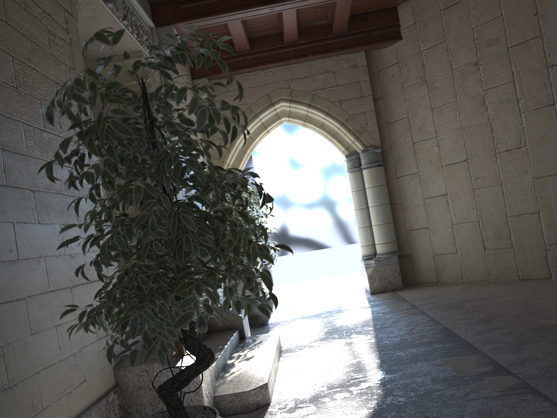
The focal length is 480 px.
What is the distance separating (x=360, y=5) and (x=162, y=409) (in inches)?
194

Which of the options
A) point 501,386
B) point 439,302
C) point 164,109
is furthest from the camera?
point 439,302

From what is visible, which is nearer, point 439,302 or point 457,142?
point 439,302

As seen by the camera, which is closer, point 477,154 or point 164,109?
point 164,109

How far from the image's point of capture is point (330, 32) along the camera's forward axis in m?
5.76

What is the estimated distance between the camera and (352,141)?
595 cm

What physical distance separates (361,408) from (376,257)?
3.73 metres

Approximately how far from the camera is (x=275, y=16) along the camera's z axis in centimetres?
543

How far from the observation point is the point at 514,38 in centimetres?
481

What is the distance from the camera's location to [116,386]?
2334 millimetres

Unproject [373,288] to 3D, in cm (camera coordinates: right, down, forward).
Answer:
(116, 69, 583)

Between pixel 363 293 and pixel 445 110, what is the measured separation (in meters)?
2.38

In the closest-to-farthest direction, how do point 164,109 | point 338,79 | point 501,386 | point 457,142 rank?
point 164,109, point 501,386, point 457,142, point 338,79

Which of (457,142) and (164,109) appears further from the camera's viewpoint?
(457,142)

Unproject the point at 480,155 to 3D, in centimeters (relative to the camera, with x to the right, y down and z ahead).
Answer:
(218, -82, 520)

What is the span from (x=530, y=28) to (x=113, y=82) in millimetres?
4563

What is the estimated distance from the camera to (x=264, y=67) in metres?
5.85

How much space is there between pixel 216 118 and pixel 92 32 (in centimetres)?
252

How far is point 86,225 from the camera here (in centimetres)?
166

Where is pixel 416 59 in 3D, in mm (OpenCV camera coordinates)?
(1612, -2000, 5612)

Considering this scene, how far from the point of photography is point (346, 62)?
5.88 metres

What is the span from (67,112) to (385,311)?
382 centimetres

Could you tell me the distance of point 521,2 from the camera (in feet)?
15.5
